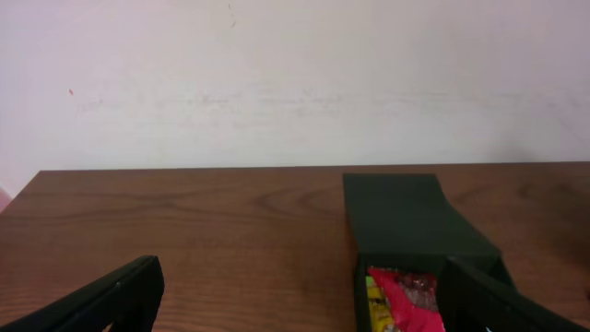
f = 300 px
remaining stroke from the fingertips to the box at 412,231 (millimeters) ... 321
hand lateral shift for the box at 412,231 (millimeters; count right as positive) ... 188
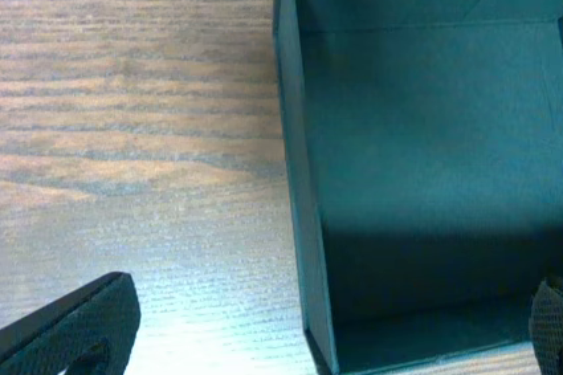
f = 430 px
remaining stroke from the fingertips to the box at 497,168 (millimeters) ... 167
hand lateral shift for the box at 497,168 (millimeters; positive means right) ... 105
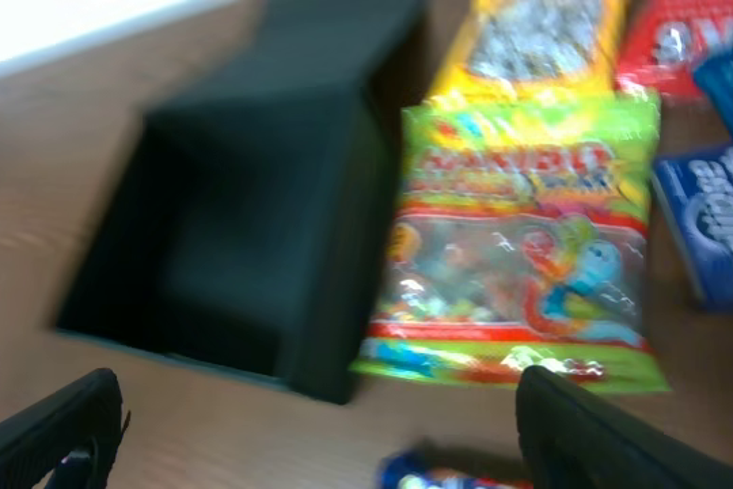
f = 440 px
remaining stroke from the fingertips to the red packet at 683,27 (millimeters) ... 205
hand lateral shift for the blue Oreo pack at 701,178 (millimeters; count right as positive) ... 185
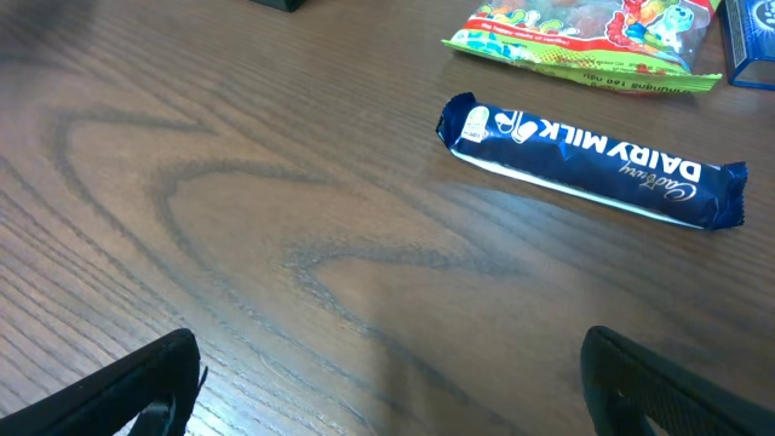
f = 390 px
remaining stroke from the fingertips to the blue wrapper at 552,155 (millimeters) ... 113
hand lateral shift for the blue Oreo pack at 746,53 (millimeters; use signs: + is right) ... 204
